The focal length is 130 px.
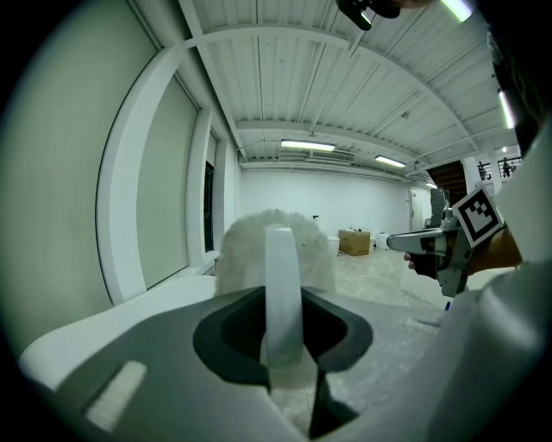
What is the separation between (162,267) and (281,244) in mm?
1366

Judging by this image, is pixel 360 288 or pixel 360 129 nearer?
pixel 360 288

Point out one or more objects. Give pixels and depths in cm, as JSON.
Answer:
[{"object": "handle", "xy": [281, 293], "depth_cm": 7.7}]

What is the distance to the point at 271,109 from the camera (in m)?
1.715

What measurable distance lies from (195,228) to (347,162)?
3597 mm

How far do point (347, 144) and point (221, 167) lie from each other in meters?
2.768

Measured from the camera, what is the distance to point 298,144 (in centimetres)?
228.4

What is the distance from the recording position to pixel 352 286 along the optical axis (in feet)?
5.280

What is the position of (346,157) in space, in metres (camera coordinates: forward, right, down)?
(2.820, 1.736, -1.634)

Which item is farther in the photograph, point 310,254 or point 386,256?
point 386,256

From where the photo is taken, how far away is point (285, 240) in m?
0.096

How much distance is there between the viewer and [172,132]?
91.9cm

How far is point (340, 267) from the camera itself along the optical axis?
2332mm

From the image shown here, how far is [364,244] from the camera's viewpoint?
9.681 feet

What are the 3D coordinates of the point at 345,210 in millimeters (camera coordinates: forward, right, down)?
(3589, 2041, -382)

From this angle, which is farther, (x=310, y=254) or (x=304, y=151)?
(x=304, y=151)

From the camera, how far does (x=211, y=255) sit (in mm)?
1813

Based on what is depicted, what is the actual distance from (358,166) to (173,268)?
4746mm
